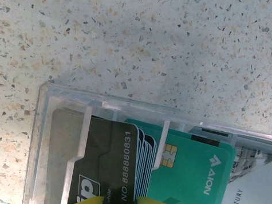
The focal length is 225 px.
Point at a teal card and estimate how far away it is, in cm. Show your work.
Pixel: (195, 174)
Edge pixels: (160, 163), (226, 183)
Size in pixels = sqrt((226 - 160)^2 + (183 - 163)^2) = 69 px
Actual size: about 3.1 cm
Distance from the camera = focal length * actual size / size in pixels = 225 * 3.1 / 69 = 10.1 cm
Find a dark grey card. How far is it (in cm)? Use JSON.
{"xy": [104, 157], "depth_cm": 8.6}
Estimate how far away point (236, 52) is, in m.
0.162
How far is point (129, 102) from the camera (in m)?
0.142
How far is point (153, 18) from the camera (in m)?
0.137
